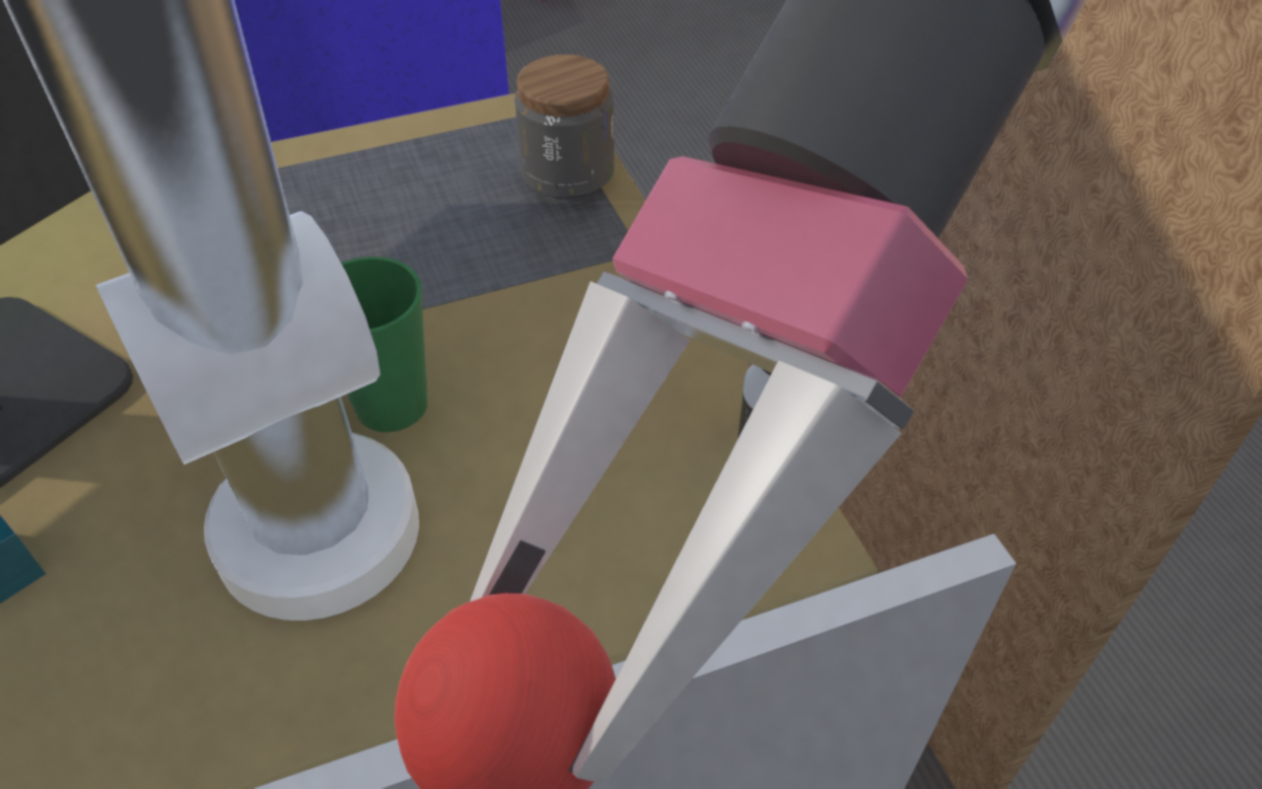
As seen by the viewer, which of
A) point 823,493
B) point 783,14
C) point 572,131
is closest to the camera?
point 823,493

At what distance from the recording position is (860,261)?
0.824 feet

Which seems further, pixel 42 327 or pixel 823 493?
pixel 42 327

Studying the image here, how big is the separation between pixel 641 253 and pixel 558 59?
0.661 metres

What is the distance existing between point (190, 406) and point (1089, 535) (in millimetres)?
720

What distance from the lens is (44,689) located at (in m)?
0.625

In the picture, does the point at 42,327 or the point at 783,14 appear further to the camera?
the point at 42,327

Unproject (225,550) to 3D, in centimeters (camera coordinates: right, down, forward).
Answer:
(-25.2, 9.7, 65.0)

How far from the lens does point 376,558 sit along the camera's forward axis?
25.53 inches

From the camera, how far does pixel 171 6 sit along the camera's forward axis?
36.8 cm

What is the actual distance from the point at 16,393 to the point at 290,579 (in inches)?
11.98

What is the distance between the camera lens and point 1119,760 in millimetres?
1286

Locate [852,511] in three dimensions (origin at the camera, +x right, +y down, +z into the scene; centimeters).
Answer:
(28.3, 14.9, 133.5)

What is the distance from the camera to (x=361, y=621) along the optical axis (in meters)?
0.656

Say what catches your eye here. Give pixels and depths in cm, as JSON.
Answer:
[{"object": "cup", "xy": [392, 341], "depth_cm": 68.8}]

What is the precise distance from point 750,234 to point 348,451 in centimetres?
40.8

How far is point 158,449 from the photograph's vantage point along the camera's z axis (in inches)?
29.52

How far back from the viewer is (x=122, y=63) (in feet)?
1.225
